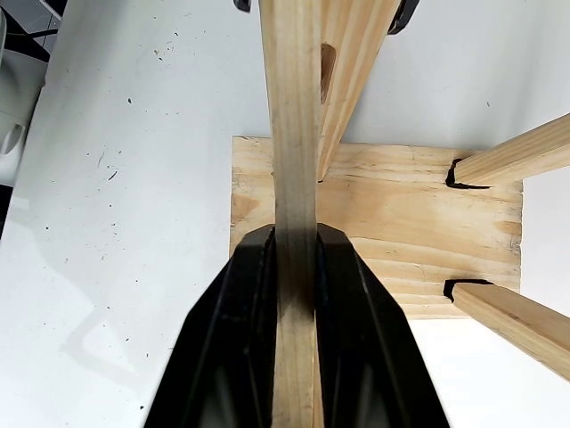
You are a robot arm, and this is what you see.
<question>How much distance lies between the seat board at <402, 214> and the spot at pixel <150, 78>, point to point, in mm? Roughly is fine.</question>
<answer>222</answer>
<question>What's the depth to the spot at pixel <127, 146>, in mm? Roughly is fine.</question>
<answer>212</answer>
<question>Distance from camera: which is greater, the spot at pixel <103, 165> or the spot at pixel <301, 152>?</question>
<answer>spot at pixel <103, 165></answer>
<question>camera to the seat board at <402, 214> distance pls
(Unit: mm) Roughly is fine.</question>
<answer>206</answer>
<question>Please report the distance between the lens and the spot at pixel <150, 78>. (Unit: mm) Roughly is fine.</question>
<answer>213</answer>
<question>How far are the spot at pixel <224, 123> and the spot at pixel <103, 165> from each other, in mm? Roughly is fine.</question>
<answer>99</answer>
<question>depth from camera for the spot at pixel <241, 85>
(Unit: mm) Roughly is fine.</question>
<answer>219</answer>
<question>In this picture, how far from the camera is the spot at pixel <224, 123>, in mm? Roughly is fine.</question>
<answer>218</answer>
